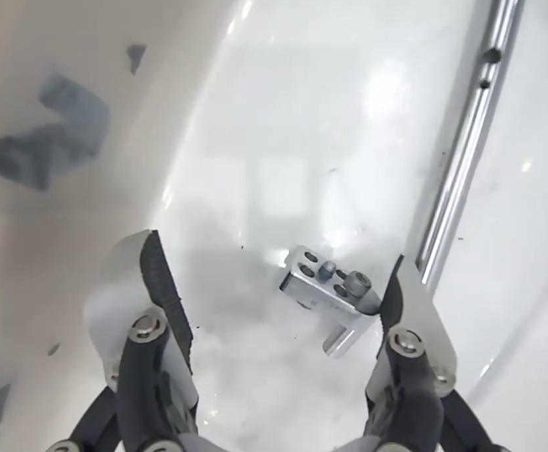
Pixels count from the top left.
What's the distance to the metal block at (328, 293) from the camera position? 4.7 in.
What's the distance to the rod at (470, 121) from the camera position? 4.9 in.
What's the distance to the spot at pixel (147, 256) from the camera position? 4.1 in.
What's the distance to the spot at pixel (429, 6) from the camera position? 4.9 in.
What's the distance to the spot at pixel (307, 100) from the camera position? 5.3 in.
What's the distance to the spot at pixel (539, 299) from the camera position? 5.2 in.
